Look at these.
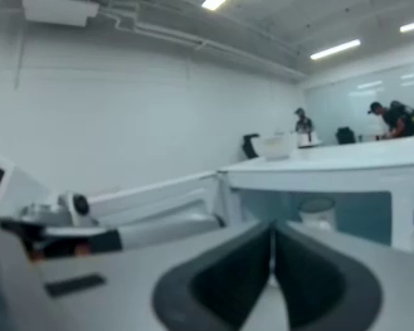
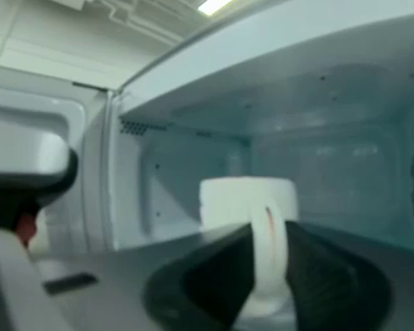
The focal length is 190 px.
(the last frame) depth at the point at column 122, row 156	0.2 metres
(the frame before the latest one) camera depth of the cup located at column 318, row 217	0.3 metres
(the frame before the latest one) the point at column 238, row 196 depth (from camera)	0.4 metres
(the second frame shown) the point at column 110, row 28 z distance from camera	2.6 metres
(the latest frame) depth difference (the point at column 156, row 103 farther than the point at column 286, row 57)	0.1 metres
